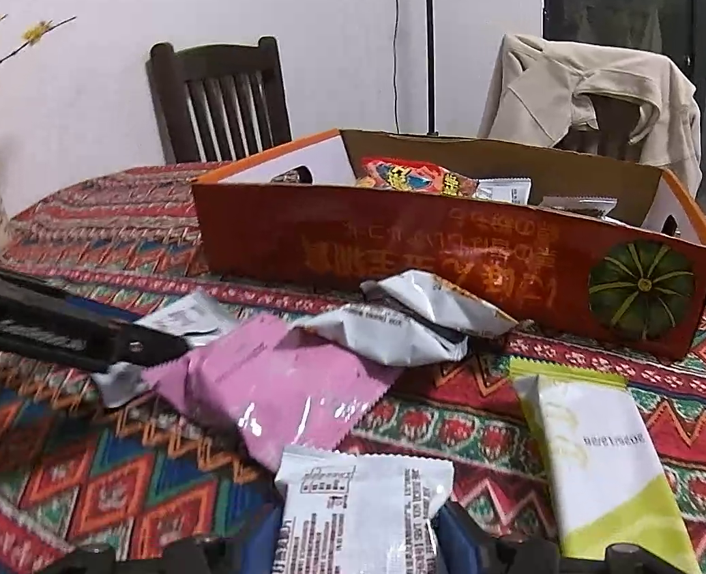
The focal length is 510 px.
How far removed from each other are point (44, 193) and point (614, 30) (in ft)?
7.968

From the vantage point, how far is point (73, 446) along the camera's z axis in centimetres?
19.6

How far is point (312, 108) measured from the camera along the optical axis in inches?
52.68

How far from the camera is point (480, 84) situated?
1650 millimetres

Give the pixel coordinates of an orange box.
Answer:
[428,259]

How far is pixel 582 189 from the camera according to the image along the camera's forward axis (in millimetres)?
416

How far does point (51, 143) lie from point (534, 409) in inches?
31.38

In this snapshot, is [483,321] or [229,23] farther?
[229,23]

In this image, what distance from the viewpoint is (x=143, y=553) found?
0.144 meters

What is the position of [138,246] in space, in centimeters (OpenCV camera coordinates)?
(-19.0, -4.3, 42.7)

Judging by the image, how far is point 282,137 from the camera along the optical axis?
46.56 inches

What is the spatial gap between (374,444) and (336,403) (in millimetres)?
23

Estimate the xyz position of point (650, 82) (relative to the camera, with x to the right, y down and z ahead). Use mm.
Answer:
(647, -499, 934)

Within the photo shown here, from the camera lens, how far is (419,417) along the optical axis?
202 mm

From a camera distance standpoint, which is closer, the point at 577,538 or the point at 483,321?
the point at 577,538

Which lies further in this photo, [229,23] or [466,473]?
[229,23]

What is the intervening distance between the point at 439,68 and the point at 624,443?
1.710m

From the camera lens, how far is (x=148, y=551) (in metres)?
0.145
